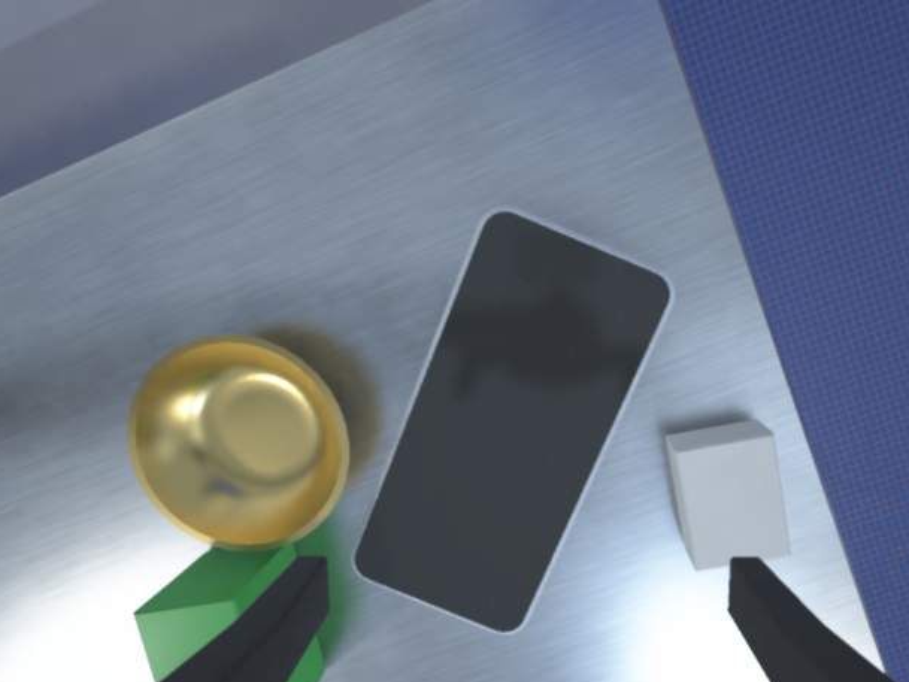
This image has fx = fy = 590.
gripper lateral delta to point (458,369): 1.0 in to the left
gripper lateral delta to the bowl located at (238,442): 4.5 in to the left
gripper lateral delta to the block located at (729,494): 2.8 in to the right
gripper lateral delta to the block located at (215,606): 4.1 in to the left
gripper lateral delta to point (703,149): 2.5 in to the right
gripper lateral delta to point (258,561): 4.0 in to the left
